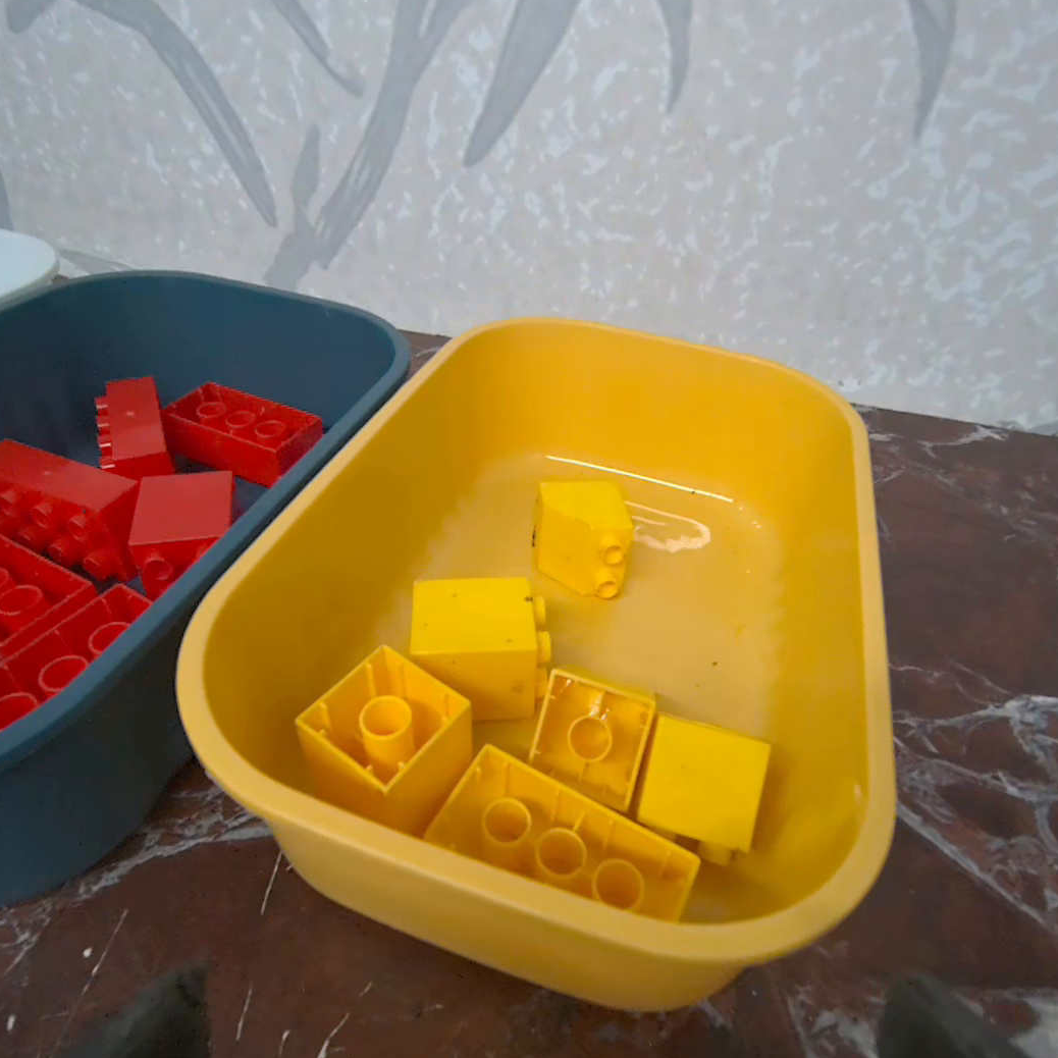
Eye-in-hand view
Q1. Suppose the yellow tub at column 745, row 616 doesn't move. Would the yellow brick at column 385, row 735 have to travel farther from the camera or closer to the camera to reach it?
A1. Farther

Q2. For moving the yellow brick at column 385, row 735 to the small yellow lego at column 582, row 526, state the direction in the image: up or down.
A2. Up

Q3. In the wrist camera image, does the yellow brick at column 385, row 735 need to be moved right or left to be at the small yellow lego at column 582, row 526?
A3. Right

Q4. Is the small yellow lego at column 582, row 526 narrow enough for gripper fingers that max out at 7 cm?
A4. Yes

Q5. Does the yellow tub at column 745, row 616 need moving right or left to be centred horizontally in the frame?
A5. Left

